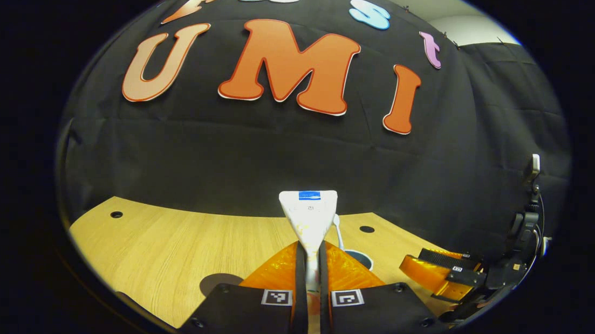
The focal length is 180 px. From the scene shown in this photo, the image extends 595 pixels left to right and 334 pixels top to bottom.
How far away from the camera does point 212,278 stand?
0.25 meters

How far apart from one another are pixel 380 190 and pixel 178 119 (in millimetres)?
765

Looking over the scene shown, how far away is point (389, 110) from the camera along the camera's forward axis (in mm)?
536

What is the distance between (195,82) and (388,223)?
88.6cm

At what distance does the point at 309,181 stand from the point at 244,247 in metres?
0.30

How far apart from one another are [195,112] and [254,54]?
24.0 cm

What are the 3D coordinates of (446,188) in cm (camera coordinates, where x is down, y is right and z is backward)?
(10.9, 66.2, -55.5)

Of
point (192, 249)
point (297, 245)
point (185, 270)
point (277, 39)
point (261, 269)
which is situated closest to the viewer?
point (261, 269)

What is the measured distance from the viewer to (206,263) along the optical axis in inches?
11.45

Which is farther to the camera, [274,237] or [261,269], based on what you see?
[274,237]

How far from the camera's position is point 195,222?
1.498 ft

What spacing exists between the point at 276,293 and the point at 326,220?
7.9cm

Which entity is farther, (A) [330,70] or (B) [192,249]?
(A) [330,70]

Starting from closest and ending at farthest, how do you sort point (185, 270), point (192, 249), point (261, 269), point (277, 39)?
point (261, 269), point (185, 270), point (192, 249), point (277, 39)

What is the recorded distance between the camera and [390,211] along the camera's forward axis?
69.8 centimetres

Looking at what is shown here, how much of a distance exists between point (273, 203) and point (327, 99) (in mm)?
410

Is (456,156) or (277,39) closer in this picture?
(277,39)

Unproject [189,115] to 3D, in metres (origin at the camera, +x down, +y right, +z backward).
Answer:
(-0.158, -0.299, -0.385)

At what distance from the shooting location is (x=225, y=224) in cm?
48.8

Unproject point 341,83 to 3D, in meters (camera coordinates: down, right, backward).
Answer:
(-0.293, 0.129, -0.460)

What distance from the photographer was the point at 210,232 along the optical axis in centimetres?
42.3

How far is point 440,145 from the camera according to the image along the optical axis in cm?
62.0

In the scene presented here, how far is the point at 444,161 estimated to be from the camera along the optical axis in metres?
0.59
